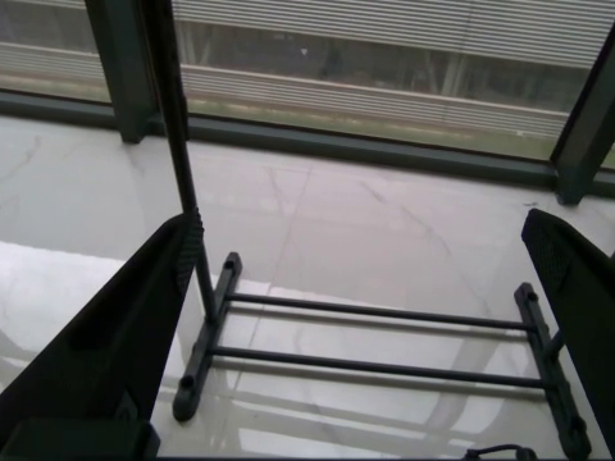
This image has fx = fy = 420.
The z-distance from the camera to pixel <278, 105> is 1.431 meters.
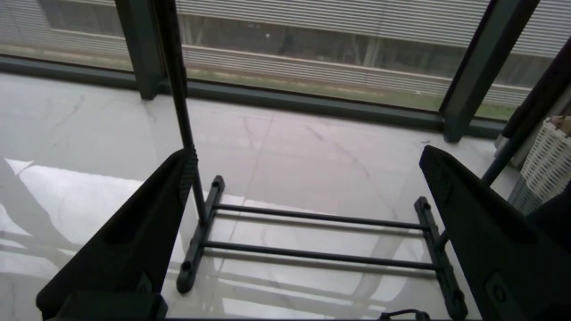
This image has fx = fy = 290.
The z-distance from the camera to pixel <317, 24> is 1.237 meters.
